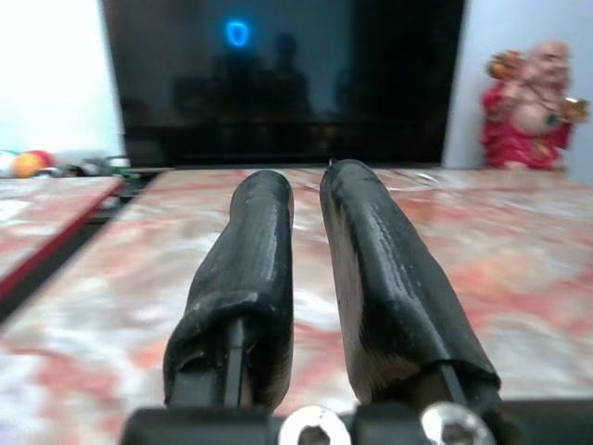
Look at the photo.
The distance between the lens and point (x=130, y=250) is 48.2 cm.
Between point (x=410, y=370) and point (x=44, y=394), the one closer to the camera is point (x=410, y=370).
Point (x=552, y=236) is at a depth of 53.8 cm.
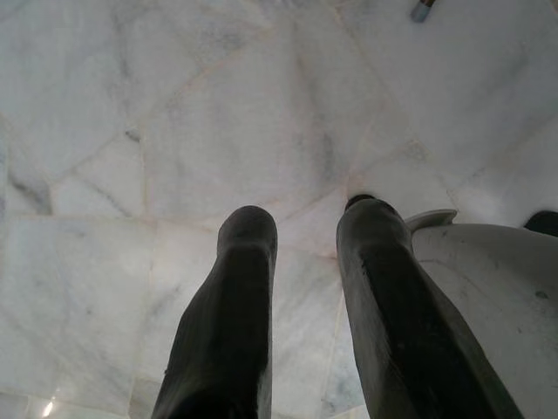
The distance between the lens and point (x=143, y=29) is 61.6 cm.
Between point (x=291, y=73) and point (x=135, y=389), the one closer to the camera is point (x=291, y=73).
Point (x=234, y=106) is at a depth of 61.0 cm.
